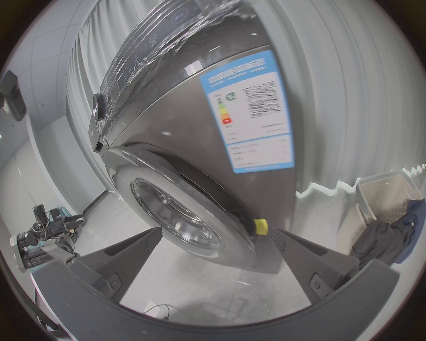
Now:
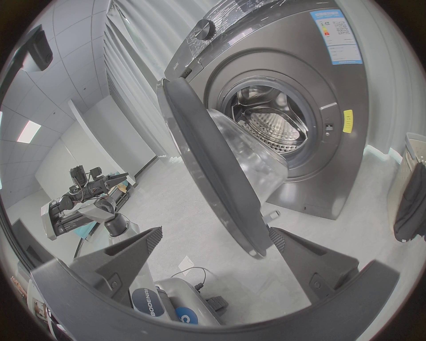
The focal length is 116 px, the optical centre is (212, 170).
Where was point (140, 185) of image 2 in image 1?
[88, 224]
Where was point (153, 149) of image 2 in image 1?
[103, 182]
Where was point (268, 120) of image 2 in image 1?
hidden
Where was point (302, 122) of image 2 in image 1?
hidden
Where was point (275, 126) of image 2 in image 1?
hidden
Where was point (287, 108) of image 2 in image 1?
hidden
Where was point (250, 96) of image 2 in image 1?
hidden
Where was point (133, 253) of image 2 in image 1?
on the gripper
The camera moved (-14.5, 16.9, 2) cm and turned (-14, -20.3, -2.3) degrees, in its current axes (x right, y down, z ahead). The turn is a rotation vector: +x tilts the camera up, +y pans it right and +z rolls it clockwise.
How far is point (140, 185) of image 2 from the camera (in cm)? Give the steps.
Match in image 1: (88, 224)
Lens distortion: too large to triangulate
Depth by eye ≈ 234.1 cm
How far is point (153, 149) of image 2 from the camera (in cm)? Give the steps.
Match in image 1: (103, 182)
Lens distortion: too large to triangulate
Depth by eye ≈ 314.8 cm
